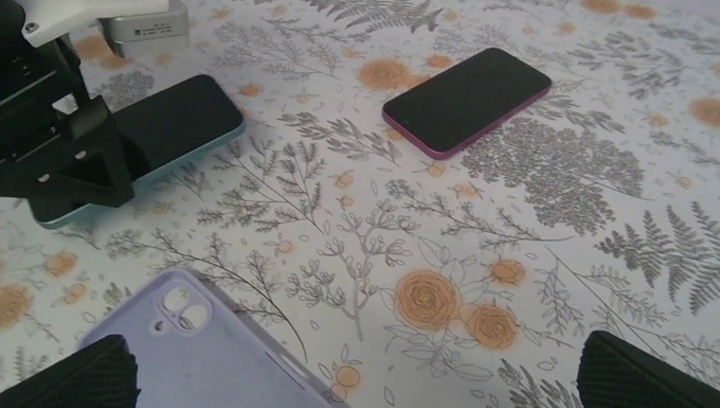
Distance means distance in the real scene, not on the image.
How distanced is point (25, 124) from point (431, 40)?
34.5cm

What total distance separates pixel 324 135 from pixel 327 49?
118 mm

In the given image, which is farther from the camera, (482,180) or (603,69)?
(603,69)

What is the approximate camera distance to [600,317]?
0.879 feet

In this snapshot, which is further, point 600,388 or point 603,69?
point 603,69

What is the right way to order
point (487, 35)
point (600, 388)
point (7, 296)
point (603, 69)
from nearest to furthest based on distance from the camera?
point (600, 388)
point (7, 296)
point (603, 69)
point (487, 35)

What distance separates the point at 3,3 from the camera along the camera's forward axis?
8.15 inches

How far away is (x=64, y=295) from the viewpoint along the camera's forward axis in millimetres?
276

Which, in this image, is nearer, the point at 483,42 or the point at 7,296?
the point at 7,296

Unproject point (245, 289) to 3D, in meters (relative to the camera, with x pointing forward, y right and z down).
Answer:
(0.279, -0.071, 0.053)

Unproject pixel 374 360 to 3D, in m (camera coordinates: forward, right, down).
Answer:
(0.252, 0.008, 0.087)

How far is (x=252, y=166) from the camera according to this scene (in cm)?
34.1

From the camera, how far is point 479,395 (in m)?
0.241

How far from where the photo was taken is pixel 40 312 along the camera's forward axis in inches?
10.60

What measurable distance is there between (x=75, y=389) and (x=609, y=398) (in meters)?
0.095

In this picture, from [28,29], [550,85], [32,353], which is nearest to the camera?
[28,29]

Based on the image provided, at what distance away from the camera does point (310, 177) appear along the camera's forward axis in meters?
0.334

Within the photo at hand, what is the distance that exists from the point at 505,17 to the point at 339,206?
0.294m

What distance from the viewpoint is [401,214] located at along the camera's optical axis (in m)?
0.314

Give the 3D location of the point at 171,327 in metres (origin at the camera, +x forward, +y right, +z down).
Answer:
(0.261, -0.109, 0.072)

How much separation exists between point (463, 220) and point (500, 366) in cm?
9.8

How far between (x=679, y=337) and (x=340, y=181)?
22.9 centimetres

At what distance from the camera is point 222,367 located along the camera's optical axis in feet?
0.812
